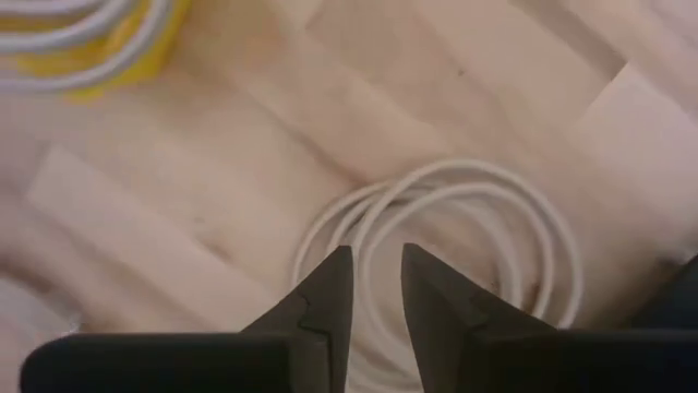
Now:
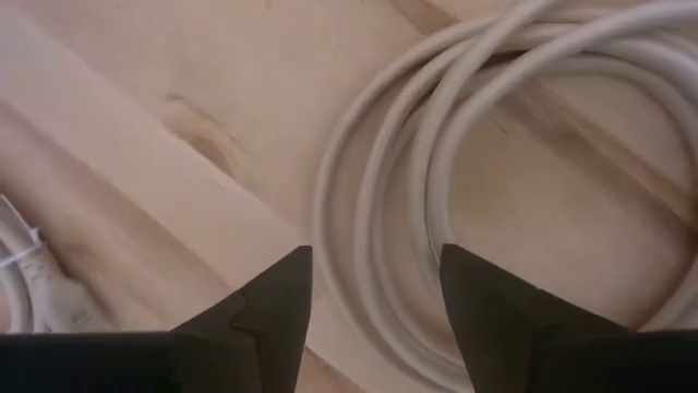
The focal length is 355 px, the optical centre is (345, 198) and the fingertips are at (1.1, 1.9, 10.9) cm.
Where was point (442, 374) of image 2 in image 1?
[388, 386]
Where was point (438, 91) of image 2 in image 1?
[364, 218]
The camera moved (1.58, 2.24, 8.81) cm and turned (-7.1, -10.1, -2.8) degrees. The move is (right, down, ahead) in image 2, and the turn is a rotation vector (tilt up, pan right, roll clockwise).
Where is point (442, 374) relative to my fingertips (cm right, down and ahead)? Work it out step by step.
Same point in image 1: (388, 386)
Lens distortion: small
With the camera's turn undone = (388, 386) rotated by (7.1, 10.1, 2.8) degrees = (441, 341)
Parallax in y = 341 − 374 = -33 px
Pixels from centre = 341 − 198 = 143 px
Depth = (focal length × move down − pixels from centre × move ahead) ÷ parallax = (355 × 2.24 − 143 × 8.81) ÷ (-33) = (795.2 − 1259.83) ÷ (-33) = -464.63 ÷ (-33) = 14.1 cm
Right of the camera = (x − centre x) × depth ÷ focal length = (442 − 345) × 14.1 ÷ 355 = 3.9 cm
Down from the camera = (y − centre y) × depth ÷ focal length = (374 − 198) × 14.1 ÷ 355 = 7.0 cm
From the fingertips = (right, down, depth) − fingertips = (3.9, 7.0, 14.1) − (1.1, 1.9, 10.9) = (2.8, 5.1, 3.2) cm
If I closed now, would that point be between the fingertips? no
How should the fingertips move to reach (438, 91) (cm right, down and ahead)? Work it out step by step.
Same point in image 1: (364, 218)
Lens distortion: small
With the camera's turn undone = (364, 218) rotated by (7.1, 10.1, 2.8) degrees = (428, 176)
Parallax in y = 176 − 91 = 85 px
Pixels from centre = 176 − 198 = -22 px
Depth = (focal length × move down − pixels from centre × move ahead) ÷ parallax = (355 × 2.24 − (-22) × 8.81) ÷ 85 = (795.2 − (-193.82)) ÷ 85 = 989.02 ÷ 85 = 11.6 cm
Right of the camera = (x − centre x) × depth ÷ focal length = (438 − 345) × 11.6 ÷ 355 = 3.0 cm
Down from the camera = (y − centre y) × depth ÷ focal length = (91 − 198) × 11.6 ÷ 355 = -3.5 cm
From the fingertips = (right, down, depth) − fingertips = (3.0, -3.5, 11.6) − (1.1, 1.9, 10.9) = (1.9, -5.4, 0.7) cm
If I closed now, would that point be between the fingertips? no
